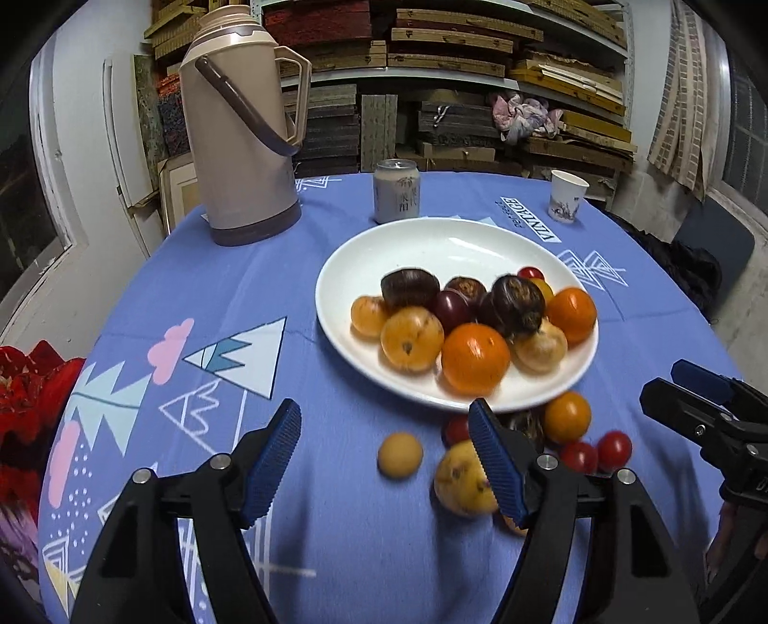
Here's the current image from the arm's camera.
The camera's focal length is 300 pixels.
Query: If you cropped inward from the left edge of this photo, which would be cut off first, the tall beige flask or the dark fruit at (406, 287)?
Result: the tall beige flask
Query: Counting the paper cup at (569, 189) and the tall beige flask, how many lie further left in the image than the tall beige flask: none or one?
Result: none
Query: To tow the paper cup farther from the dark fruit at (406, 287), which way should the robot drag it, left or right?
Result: right
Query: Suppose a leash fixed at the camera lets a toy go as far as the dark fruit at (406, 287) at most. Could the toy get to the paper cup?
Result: no
